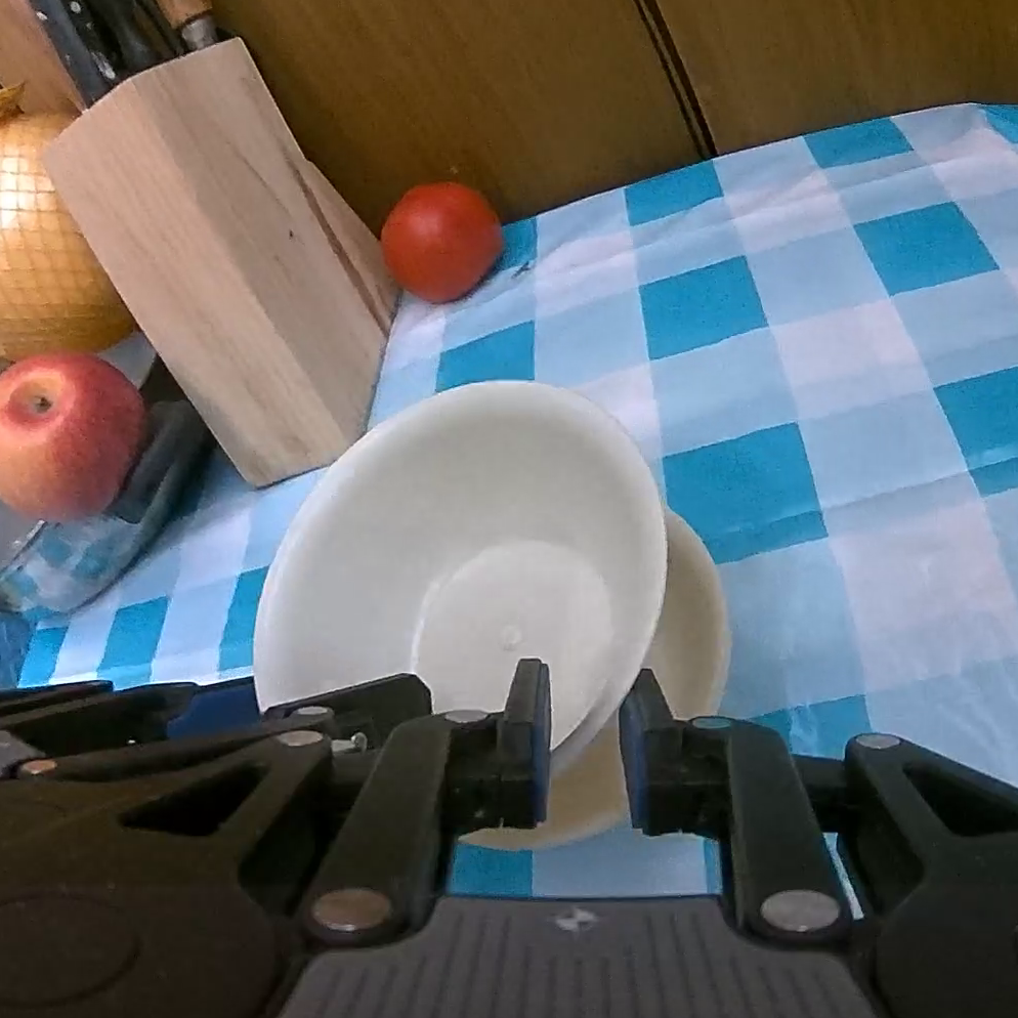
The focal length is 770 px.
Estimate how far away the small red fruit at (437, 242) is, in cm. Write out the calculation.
True span ~ 6.7 cm
Endpoints: (401, 286), (479, 193)
Span in the image = sqrt((479 - 401)**2 + (286 - 193)**2) = 121 px
Distance = focal length * true span / span in the image = 770 * 6.7 / 121 = 42.6 cm
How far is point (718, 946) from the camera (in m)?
0.052
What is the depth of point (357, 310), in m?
0.402
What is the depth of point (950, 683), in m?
0.208
